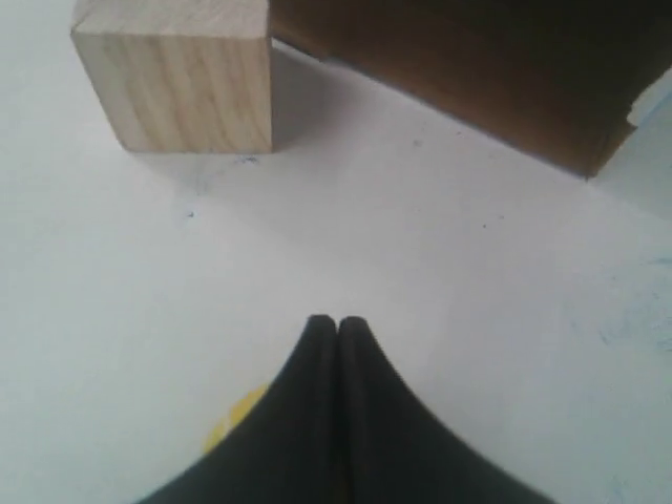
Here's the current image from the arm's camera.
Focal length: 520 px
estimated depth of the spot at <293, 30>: 9.9 in.
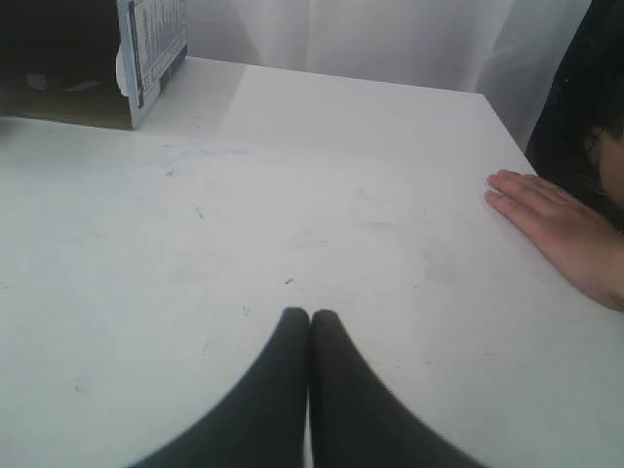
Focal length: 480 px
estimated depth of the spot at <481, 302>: 14.5 in.
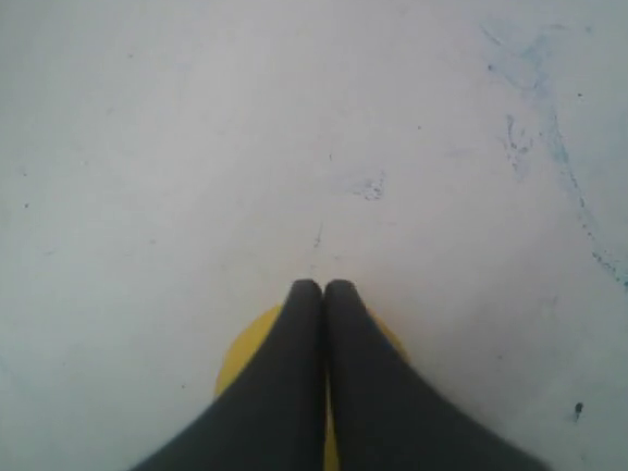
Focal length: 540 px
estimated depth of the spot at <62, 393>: 8.3 in.
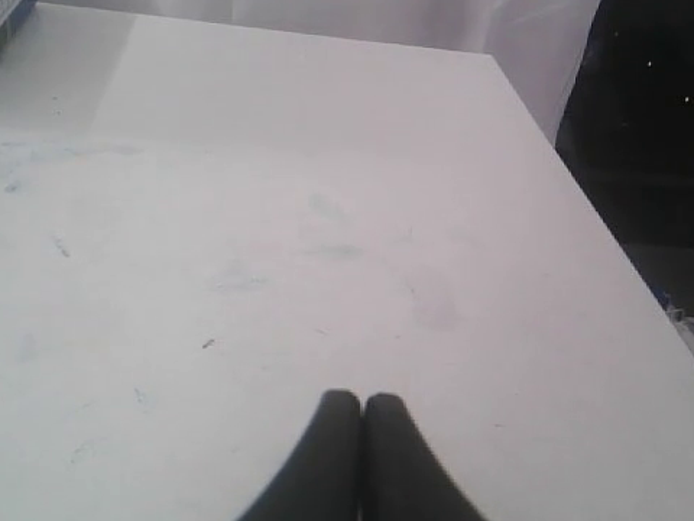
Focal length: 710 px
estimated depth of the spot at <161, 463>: 11.8 in.
